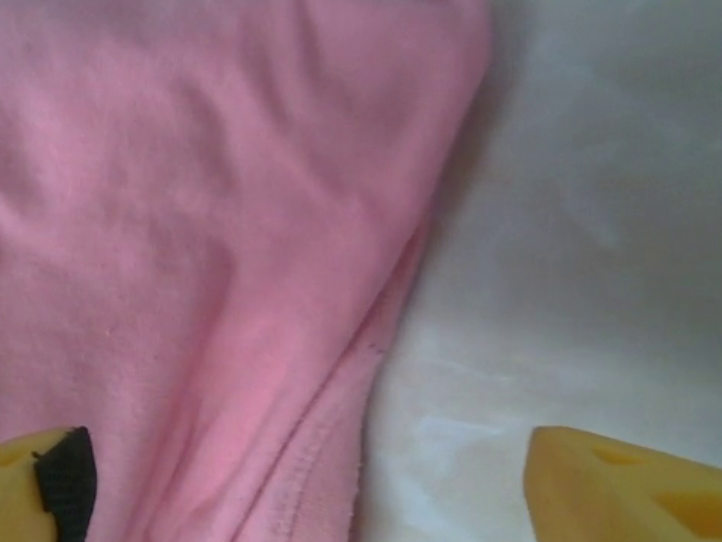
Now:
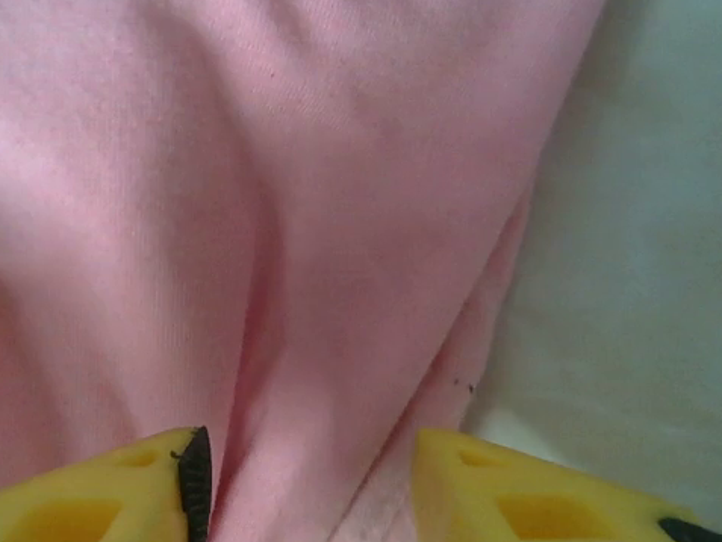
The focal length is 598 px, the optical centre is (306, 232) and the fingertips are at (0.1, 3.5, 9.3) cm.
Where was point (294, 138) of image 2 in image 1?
[267, 179]
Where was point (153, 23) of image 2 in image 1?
[186, 91]
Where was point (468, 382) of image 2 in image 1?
[379, 348]
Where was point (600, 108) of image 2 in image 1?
[470, 179]
